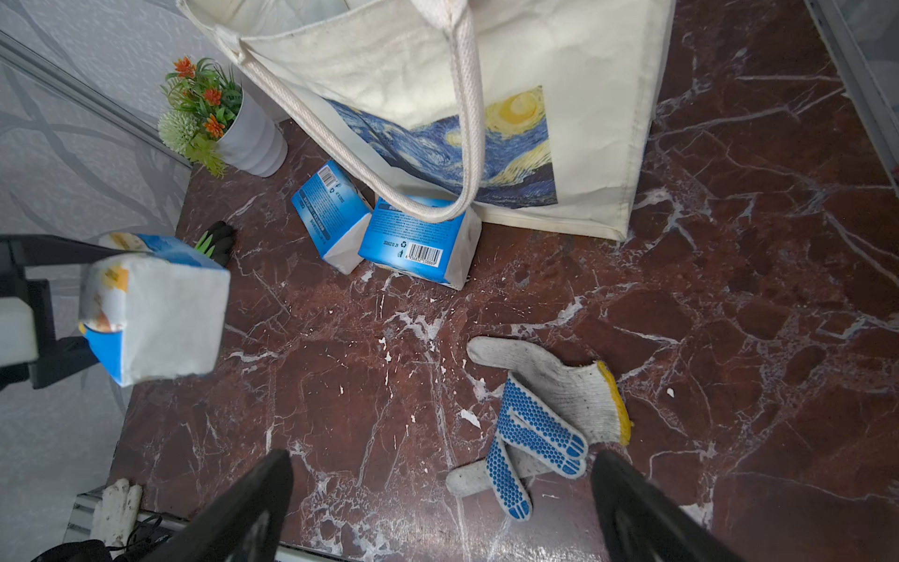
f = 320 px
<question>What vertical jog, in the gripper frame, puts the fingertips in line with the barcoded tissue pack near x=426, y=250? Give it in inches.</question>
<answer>1.8 inches down</answer>
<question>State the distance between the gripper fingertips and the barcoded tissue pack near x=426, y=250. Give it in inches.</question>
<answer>approx. 11.3 inches</answer>
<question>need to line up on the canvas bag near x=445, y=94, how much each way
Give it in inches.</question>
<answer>0.1 inches to the right and 3.9 inches up</answer>
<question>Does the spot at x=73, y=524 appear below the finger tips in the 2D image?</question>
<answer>yes</answer>
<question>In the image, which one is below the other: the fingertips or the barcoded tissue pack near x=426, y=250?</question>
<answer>the fingertips</answer>
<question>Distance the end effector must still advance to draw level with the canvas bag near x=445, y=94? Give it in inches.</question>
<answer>approx. 6.8 inches</answer>
